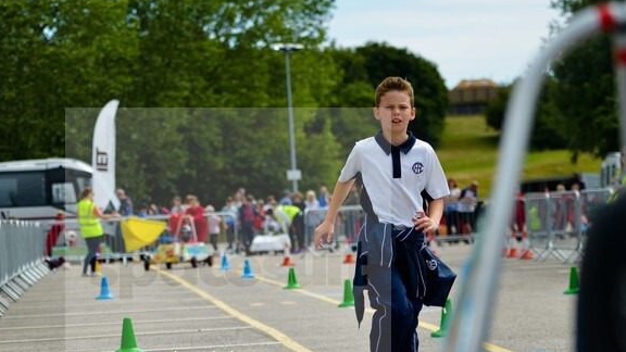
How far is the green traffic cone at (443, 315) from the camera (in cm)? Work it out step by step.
Endpoints: (449, 298), (432, 337)
Actual size ~ 40.6 cm
Apparent size = sqrt((449 - 432)**2 + (337 - 298)**2) = 43 px
Focal length ~ 1470 px
Depth = focal length * actual size / apparent size = 1470 * 40.6 / 43 = 1388.0 cm
